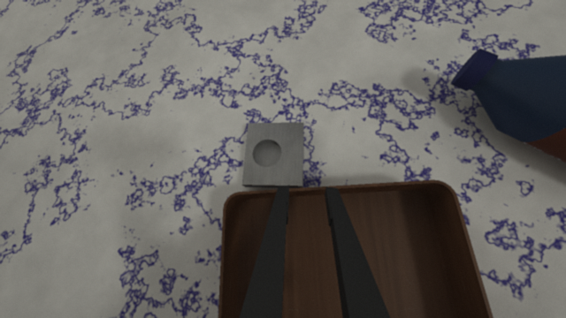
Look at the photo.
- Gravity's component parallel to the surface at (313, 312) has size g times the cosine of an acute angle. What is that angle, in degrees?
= 90
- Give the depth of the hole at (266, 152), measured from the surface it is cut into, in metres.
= 0.009
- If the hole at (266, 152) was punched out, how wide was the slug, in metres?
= 0.028
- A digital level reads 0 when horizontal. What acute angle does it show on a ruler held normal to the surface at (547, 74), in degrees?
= 58
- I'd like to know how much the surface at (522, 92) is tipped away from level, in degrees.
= 56
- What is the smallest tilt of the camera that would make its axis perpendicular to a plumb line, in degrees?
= 71
